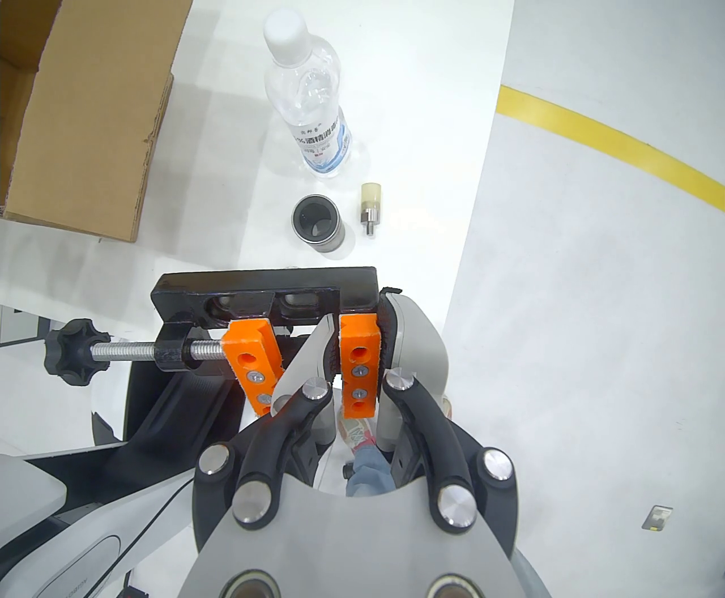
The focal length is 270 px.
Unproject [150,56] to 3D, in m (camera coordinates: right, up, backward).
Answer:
(-0.179, 0.221, -0.215)

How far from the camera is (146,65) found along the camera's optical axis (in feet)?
0.708

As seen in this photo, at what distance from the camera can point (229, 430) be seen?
671 millimetres

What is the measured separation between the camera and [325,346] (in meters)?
0.106

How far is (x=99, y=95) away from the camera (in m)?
0.215

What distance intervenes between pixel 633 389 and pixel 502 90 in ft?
3.873

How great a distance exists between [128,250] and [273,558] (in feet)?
1.520

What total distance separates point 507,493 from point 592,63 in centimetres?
152.8

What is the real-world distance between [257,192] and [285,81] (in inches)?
7.23

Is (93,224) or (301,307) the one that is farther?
(93,224)

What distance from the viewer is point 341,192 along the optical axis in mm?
356

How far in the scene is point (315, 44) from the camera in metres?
0.189

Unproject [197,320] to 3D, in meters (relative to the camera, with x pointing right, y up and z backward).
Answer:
(-0.073, -0.007, -0.127)

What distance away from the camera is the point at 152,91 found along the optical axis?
220 mm

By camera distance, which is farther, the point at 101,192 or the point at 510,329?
the point at 510,329

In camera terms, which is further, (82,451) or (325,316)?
(82,451)

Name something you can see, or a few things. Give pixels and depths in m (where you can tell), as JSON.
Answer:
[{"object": "short metal cylinder", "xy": [318, 222], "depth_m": 0.327}, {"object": "clear bottle", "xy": [308, 113]}, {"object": "black screw clamp", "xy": [267, 289], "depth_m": 0.119}, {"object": "small cream-tipped peg", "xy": [369, 205], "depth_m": 0.337}]

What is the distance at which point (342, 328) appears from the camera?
107 mm
